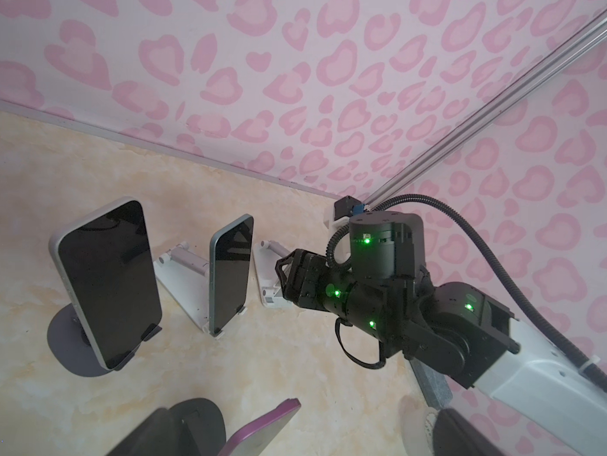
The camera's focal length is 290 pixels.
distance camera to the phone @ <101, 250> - 9 inches
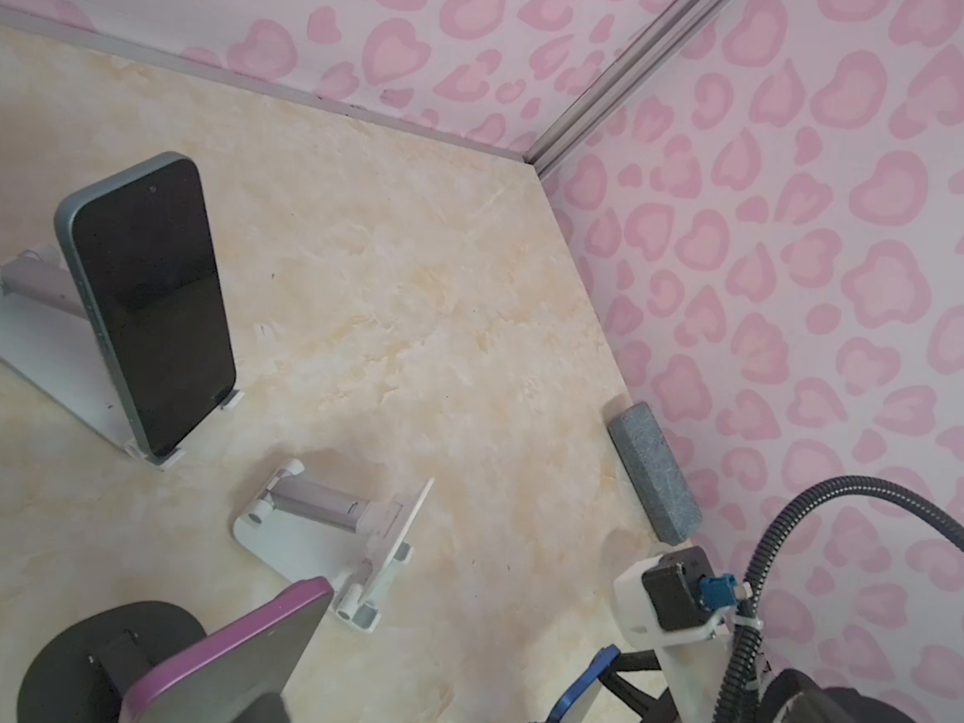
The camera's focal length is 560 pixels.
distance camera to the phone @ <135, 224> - 10 inches
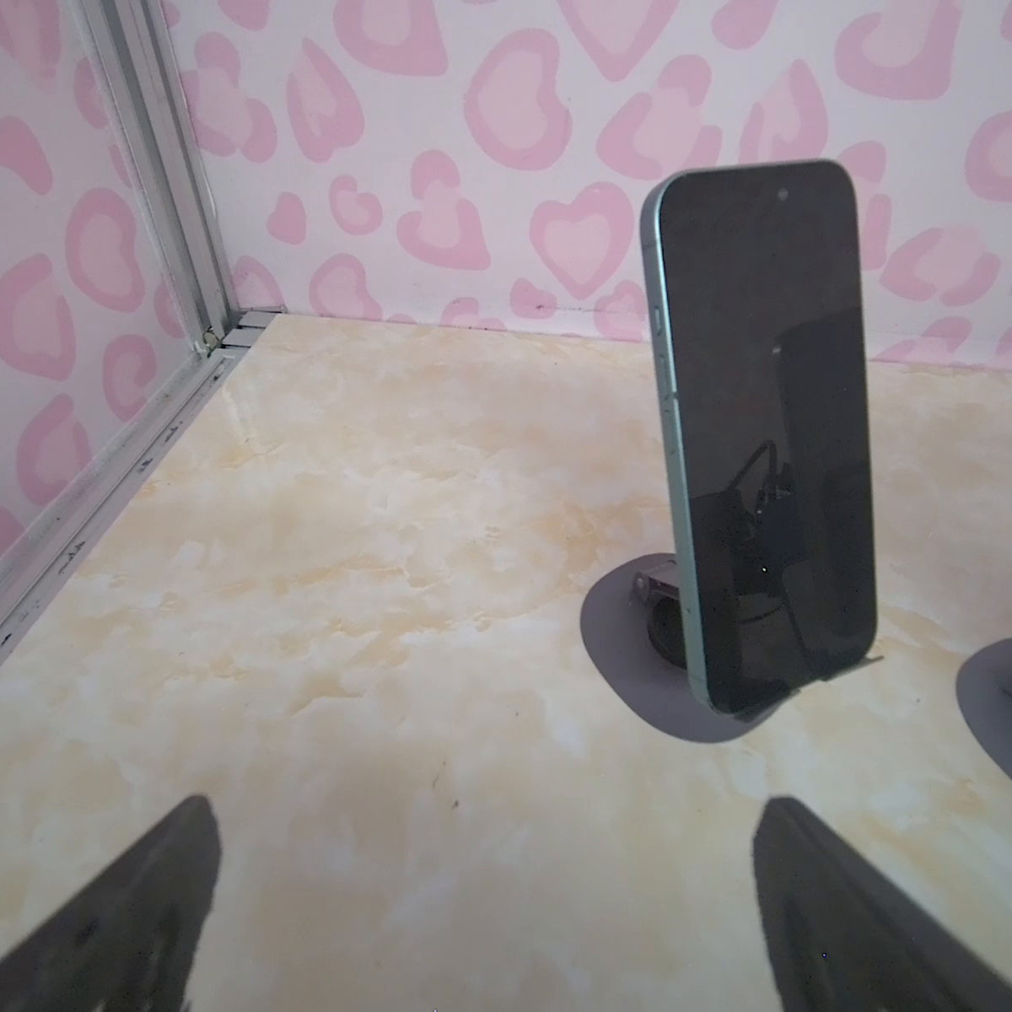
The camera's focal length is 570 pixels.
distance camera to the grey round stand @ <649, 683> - 9 inches
